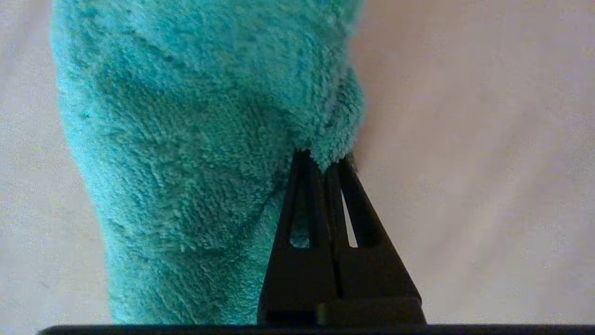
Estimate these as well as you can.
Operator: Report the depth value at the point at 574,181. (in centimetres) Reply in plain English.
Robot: It's 14.2 centimetres away.
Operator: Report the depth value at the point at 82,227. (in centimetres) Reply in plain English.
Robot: It's 17.1 centimetres away.
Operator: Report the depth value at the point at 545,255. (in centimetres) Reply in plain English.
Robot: It's 14.4 centimetres away.
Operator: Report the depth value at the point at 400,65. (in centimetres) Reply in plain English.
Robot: It's 14.8 centimetres away.
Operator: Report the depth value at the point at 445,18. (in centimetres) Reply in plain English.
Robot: It's 14.5 centimetres away.
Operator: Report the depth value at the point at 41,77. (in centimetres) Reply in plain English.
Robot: It's 15.6 centimetres away.
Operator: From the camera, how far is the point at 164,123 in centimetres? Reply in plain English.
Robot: It's about 12.4 centimetres away.
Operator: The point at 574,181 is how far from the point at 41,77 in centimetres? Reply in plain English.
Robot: Just about 27.5 centimetres.
